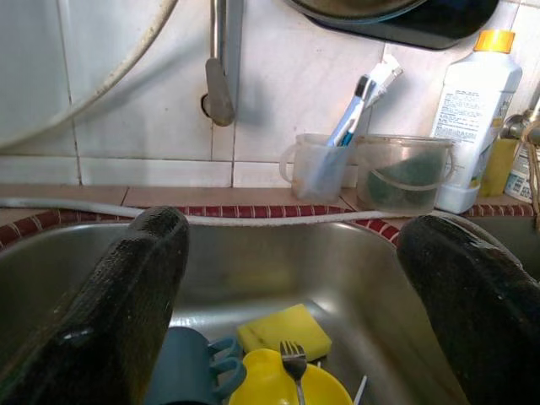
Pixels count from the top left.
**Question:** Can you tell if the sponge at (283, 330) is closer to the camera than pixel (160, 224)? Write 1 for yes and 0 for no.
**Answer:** 0

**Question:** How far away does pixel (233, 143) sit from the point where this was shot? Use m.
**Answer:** 0.450 metres

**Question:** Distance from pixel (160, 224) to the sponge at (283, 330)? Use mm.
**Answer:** 359 millimetres

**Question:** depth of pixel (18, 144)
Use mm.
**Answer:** 386 millimetres

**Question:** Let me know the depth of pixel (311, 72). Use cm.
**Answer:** 43.9 centimetres

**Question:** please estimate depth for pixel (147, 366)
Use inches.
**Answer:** 2.8 inches

